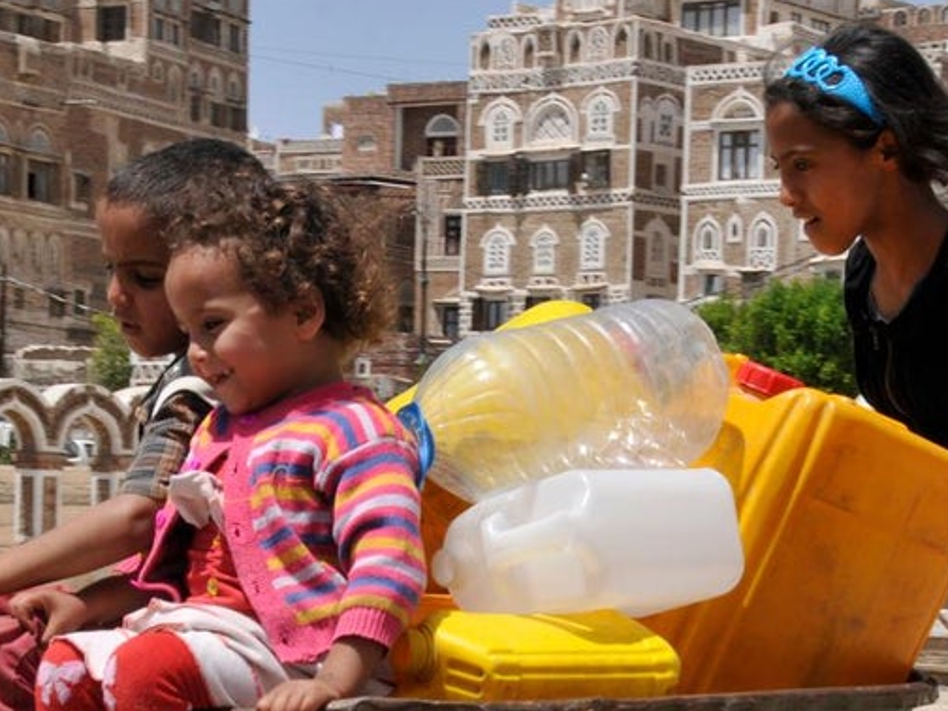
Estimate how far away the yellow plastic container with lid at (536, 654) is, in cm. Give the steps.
Edges: (398, 647), (680, 676)
Actual span ~ 38.4 cm
Apparent span = sqrt((680 - 398)**2 + (676 - 647)**2) = 283 px
Focal length ~ 2560 px
Distance = focal length * actual span / apparent span = 2560 * 38.4 / 283 = 347.4 cm
